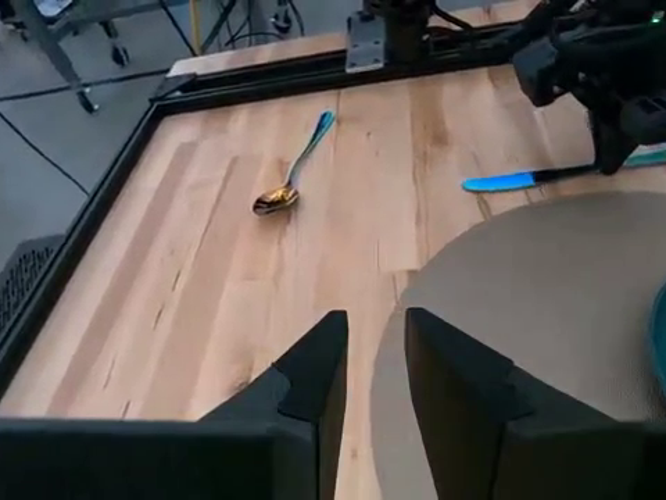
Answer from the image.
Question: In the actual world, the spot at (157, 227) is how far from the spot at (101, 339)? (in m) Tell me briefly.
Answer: The Euclidean distance from the spot at (157, 227) to the spot at (101, 339) measures 0.143 meters.

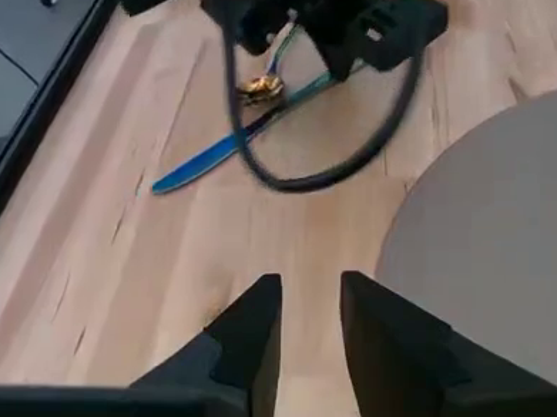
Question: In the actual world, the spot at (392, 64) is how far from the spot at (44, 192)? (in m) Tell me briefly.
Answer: The Euclidean distance from the spot at (392, 64) to the spot at (44, 192) measures 0.311 meters.

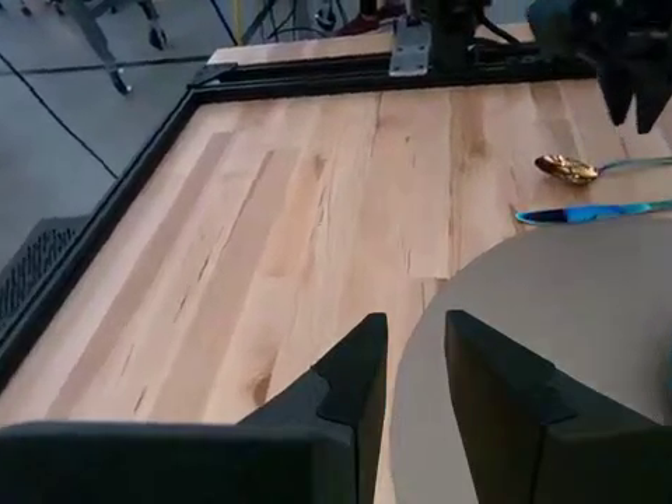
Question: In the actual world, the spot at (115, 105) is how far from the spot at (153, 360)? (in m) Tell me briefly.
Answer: The Euclidean distance from the spot at (115, 105) to the spot at (153, 360) measures 2.775 meters.

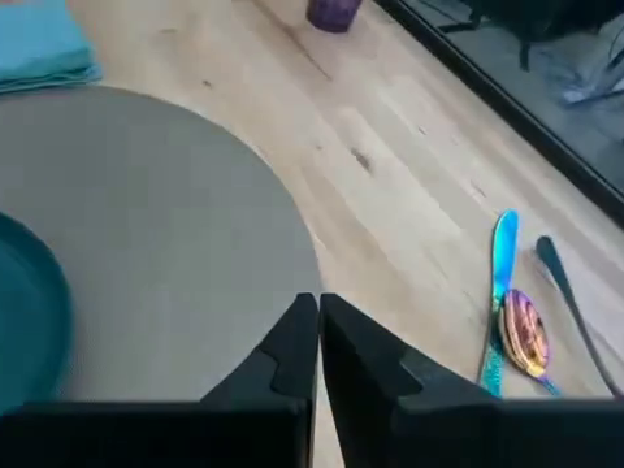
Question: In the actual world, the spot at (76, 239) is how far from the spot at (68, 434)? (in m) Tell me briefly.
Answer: The Euclidean distance from the spot at (76, 239) to the spot at (68, 434) measures 0.296 meters.

